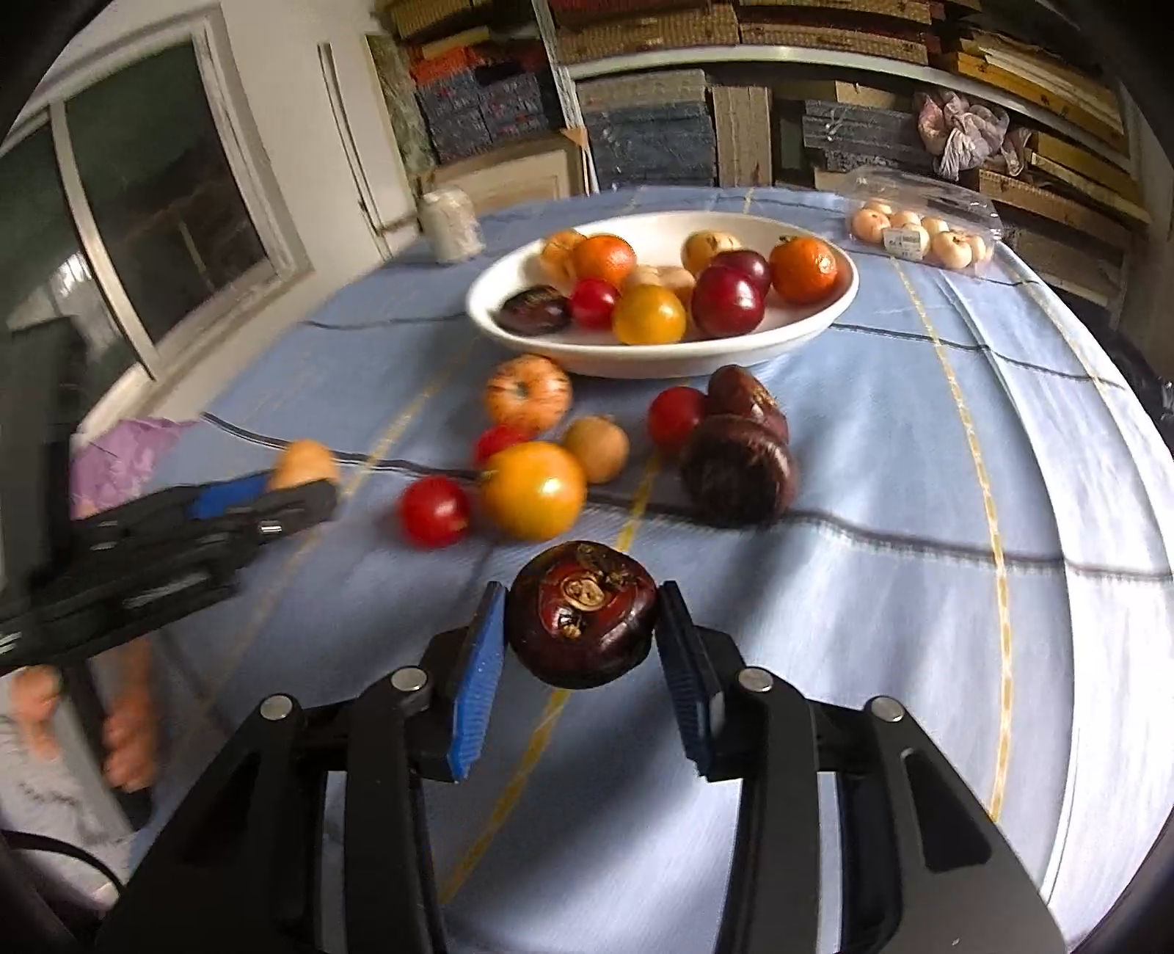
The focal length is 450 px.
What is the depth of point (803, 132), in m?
0.854
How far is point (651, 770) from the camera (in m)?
0.108
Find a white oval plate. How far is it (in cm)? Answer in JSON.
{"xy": [658, 236], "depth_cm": 34.7}
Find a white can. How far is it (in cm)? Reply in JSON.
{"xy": [450, 223], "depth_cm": 44.7}
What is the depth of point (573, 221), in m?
0.510
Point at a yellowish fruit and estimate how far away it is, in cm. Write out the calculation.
Position in the image: (596, 442)
Edges: (580, 419), (618, 474)
Span in the image = √((618 − 580)² + (474 − 419)²) = 67 px
True span ≈ 2.8 cm
Distance = focal length × true span ÷ span in the image = 450 × 2.8 ÷ 67 = 18.8 cm
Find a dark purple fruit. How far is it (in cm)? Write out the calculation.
Position in the image: (580, 607)
Edges: (506, 603), (653, 627)
Span in the image = √((653 − 506)² + (627 − 603)²) = 149 px
True span ≈ 3.8 cm
Distance = focal length × true span ÷ span in the image = 450 × 3.8 ÷ 149 = 11.5 cm
